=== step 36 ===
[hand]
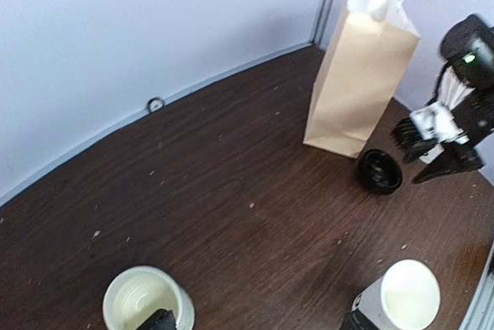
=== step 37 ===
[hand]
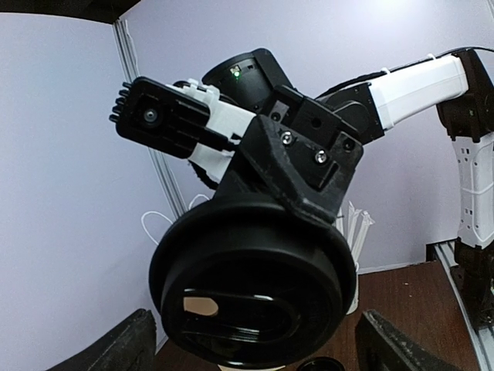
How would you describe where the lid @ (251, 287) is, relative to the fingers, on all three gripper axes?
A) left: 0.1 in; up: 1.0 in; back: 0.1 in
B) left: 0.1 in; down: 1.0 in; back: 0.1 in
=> A)
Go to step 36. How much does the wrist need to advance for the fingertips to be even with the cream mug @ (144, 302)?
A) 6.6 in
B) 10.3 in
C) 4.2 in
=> A)
